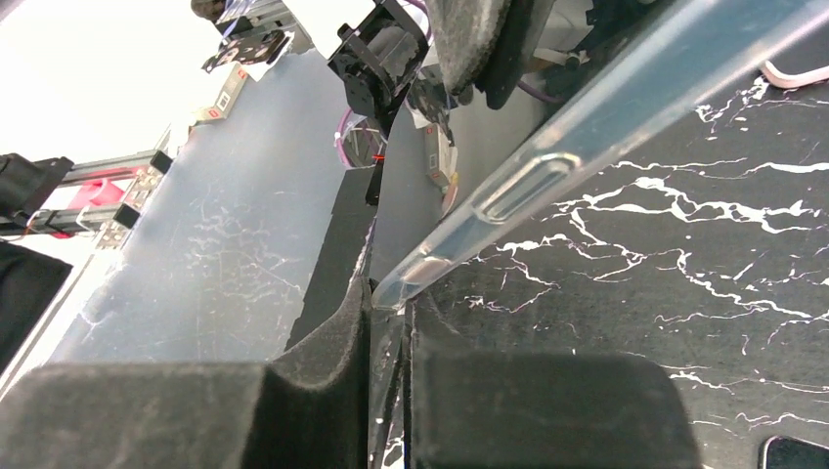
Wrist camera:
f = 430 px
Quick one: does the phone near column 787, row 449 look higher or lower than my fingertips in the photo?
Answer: lower
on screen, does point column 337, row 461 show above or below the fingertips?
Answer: below
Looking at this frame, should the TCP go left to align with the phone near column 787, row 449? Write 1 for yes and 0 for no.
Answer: 0
